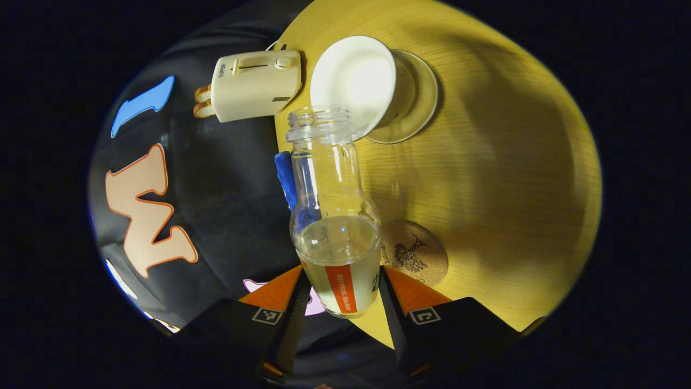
viewer distance to pixel (267, 312) ... 61 millimetres
camera proximity pixel (211, 279) vs pixel (301, 288) ... Pixel (301, 288)
pixel (202, 189) to pixel (301, 288) straight line ... 435 millimetres
closer one (pixel (202, 189), pixel (231, 293)) ... Pixel (202, 189)
pixel (453, 289)/pixel (483, 250) farther from lens ... Pixel (453, 289)
line length pixel (211, 279) to pixel (231, 293) ... 96 millimetres
